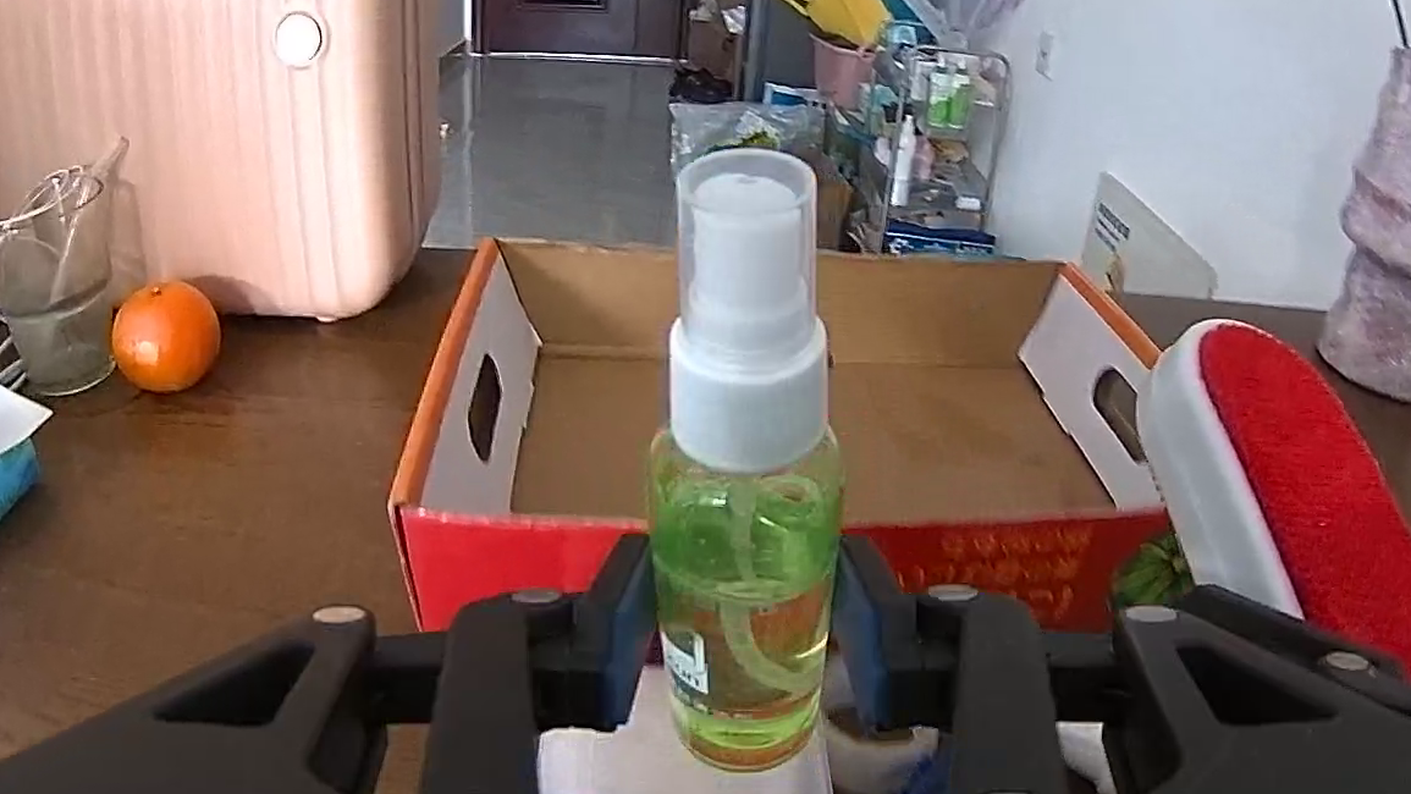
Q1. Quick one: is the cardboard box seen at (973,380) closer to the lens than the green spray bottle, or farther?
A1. farther

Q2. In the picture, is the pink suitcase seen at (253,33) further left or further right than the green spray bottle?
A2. left

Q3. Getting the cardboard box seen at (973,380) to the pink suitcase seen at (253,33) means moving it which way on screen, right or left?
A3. left

